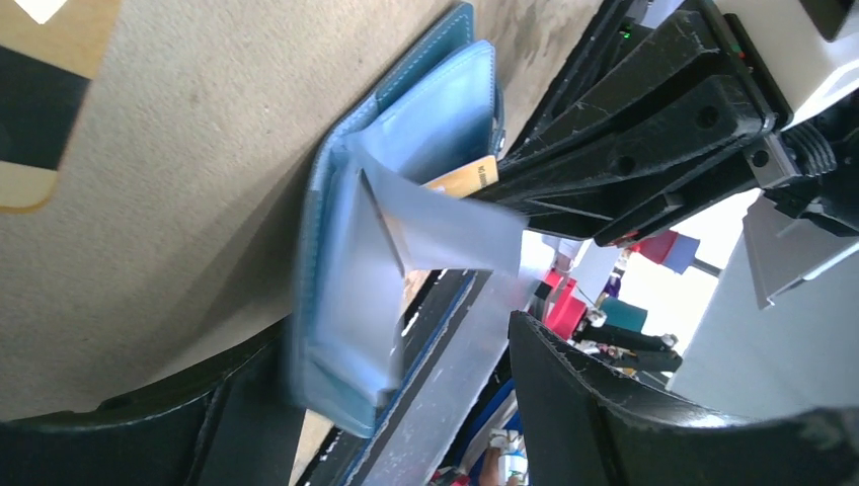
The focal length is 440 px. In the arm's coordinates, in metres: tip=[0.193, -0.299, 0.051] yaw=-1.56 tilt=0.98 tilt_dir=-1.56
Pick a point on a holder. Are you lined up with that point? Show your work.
Holder: pixel (339, 314)
Going straight down, the gripper lands at: (394, 307)
Offset right in the picture ≈ -0.020 m
Offset up in the picture ≈ 0.019 m
Picture right, in the arm's axes = (cos(yaw), sin(yaw)) = (cos(-1.56), sin(-1.56)) = (0.011, -1.000)
Picture up, in the arm's axes = (-sin(yaw), cos(yaw)) = (1.000, 0.011)
Move = offset right × picture right + offset up × picture up = -0.020 × (0.011, -1.000) + 0.019 × (1.000, 0.011) = (0.019, 0.020) m
Target = tip + move = (0.193, -0.299) + (0.019, 0.020) = (0.212, -0.279) m
Length of the move = √(0.019² + 0.020²) = 0.028 m
Lined up (within 0.02 m)? 0.028 ≥ 0.02, so no
